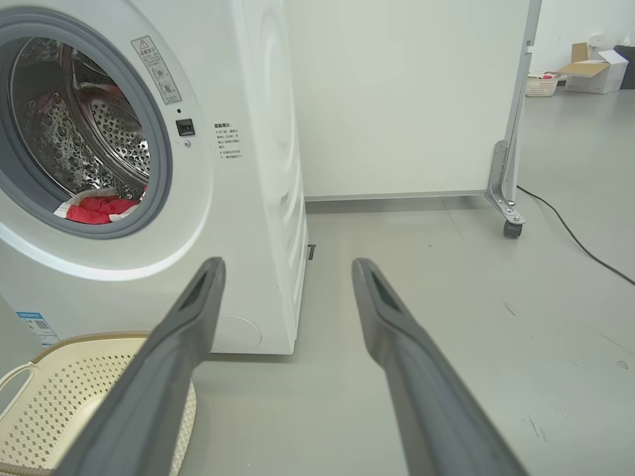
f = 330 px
What's the length of the vector from pixel x=238, y=30 to pixel x=562, y=195?
[A] 112 cm
[B] 58 cm
Answer: [A]
Pixel x=611, y=226 is how far from the camera?
[A] 53 cm
[B] 90 cm
Answer: [B]
What is the depth value of pixel x=487, y=277?
[A] 108 cm
[B] 76 cm
[C] 214 cm
[D] 152 cm
Answer: [B]
Which object, pixel x=238, y=30 or pixel x=392, y=266, has more distance to the camera?
[A] pixel x=238, y=30
[B] pixel x=392, y=266
Answer: [B]
Let me know the depth of pixel x=562, y=195.
[A] 50 cm
[B] 108 cm
Answer: [B]
Could you estimate how far pixel x=13, y=373 is from the camera?
[A] 66 cm
[B] 179 cm
[C] 40 cm
[D] 109 cm
Answer: [C]
